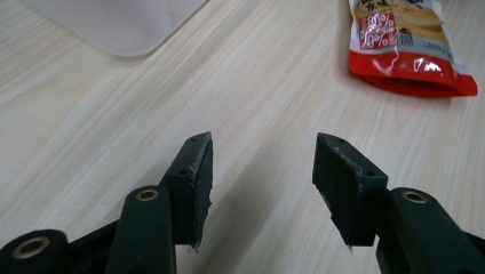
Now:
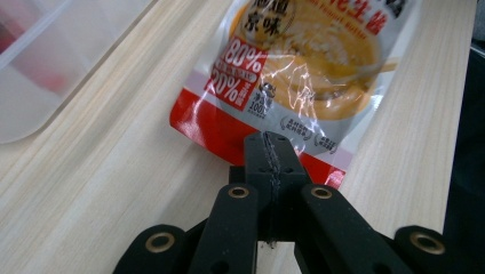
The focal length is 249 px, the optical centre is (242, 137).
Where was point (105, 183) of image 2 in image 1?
[204, 103]
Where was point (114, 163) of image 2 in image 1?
[211, 89]
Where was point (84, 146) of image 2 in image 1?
[185, 72]
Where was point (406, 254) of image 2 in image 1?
on the gripper
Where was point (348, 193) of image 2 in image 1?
[411, 141]
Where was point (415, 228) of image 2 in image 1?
on the gripper
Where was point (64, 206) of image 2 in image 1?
[169, 116]
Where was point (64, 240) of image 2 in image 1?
[169, 143]
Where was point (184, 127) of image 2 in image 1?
moved
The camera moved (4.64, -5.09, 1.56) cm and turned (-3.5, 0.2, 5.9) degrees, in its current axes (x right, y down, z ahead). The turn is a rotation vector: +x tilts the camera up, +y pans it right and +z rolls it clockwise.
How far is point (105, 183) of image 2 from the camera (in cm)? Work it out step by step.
Match in image 1: (204, 103)
Lens distortion: small
Corrected for the turn = (204, 103) rotated by (3.5, -0.2, -5.9) degrees = (199, 92)
Disparity in x = 199 − 105 = 94 px
Pixels from centre = 199 − 242 = -43 px
Depth = (focal length × move right − pixels from centre × move ahead) ÷ disparity = (249 × 4.64 − (-43) × 1.56) ÷ 94 = (1155.36 − (-67.08)) ÷ 94 = 1222.44 ÷ 94 = 13.0 cm
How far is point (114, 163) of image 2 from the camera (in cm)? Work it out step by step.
Match in image 1: (211, 89)
Lens distortion: small
Corrected for the turn = (211, 89) rotated by (3.5, -0.2, -5.9) degrees = (204, 77)
Disparity in x = 204 − 114 = 90 px
Pixels from centre = 204 − 242 = -38 px
Depth = (focal length × move right − pixels from centre × move ahead) ÷ disparity = (249 × 4.64 − (-38) × 1.56) ÷ 90 = (1155.36 − (-59.28)) ÷ 90 = 1214.64 ÷ 90 = 13.5 cm
